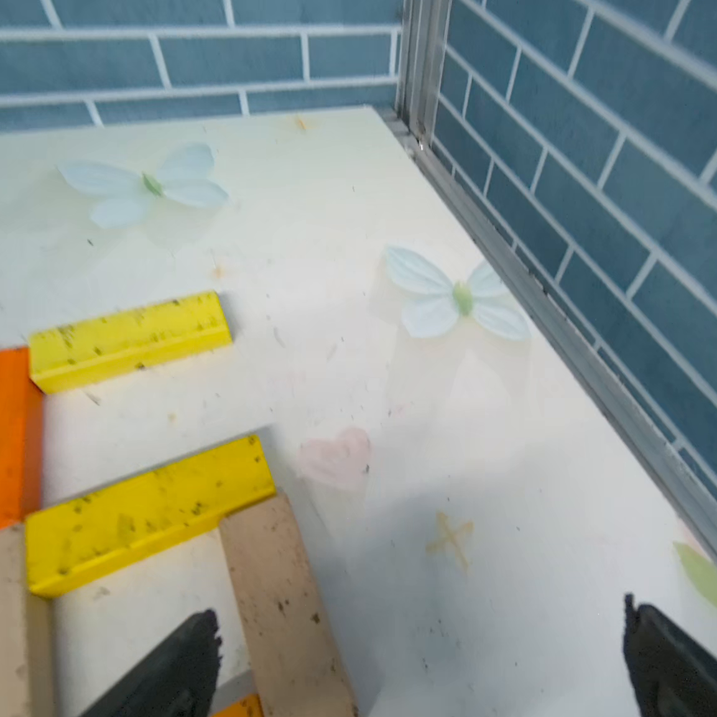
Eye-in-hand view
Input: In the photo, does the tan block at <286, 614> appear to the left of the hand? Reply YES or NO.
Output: YES.
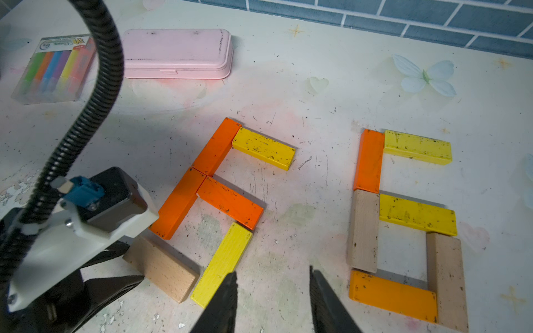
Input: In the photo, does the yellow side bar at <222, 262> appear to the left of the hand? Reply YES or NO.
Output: YES.
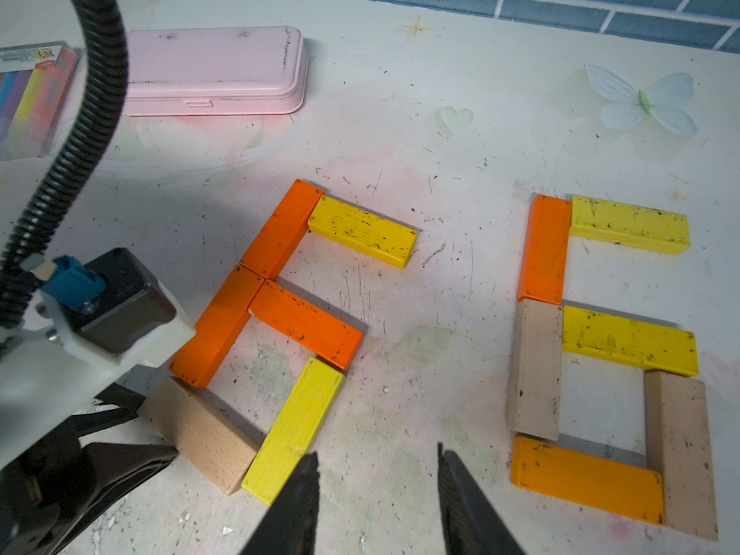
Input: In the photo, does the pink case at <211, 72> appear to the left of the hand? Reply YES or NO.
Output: YES.
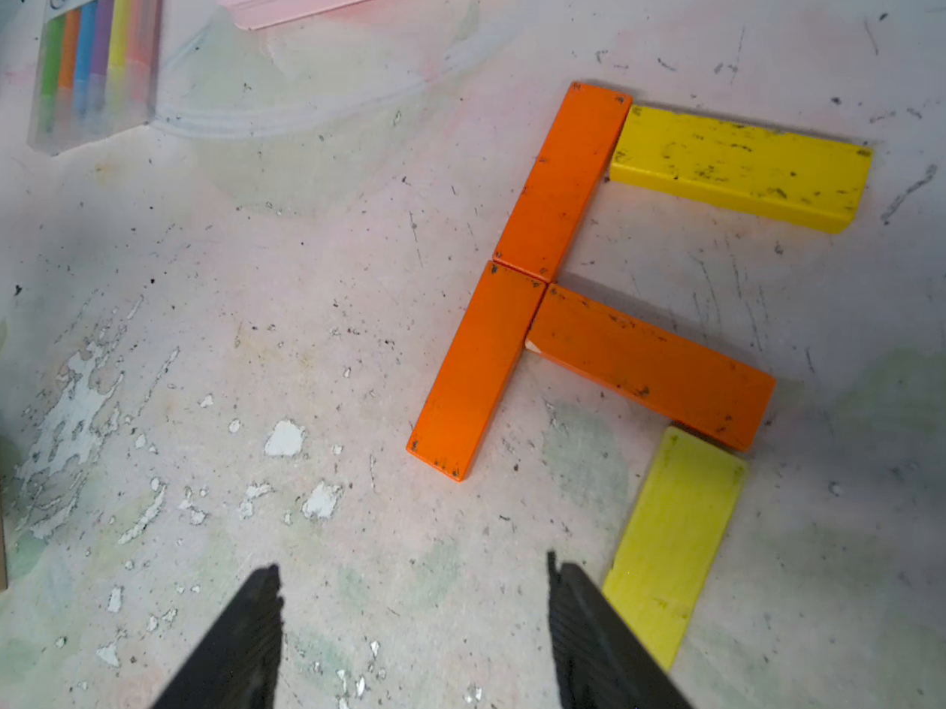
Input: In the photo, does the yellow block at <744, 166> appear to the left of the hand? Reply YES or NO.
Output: NO.
